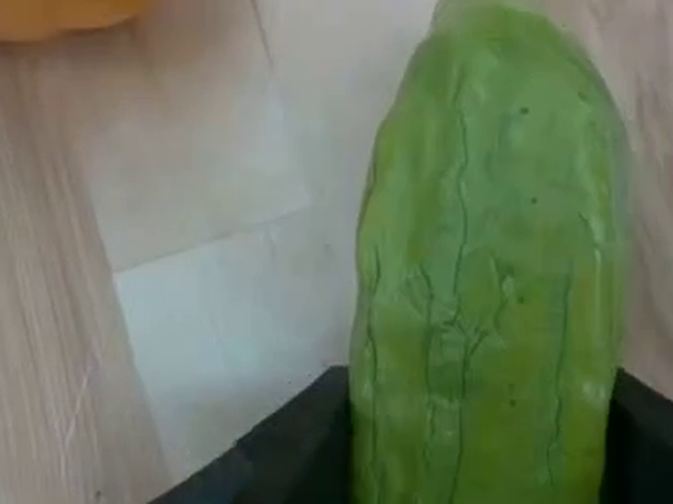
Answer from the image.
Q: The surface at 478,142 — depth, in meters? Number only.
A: 0.085
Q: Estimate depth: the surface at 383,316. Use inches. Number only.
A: 3.4
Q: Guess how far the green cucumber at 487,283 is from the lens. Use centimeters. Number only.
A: 8.3
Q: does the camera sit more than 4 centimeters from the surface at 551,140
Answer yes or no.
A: Yes
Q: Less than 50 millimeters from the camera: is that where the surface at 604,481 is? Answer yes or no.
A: No
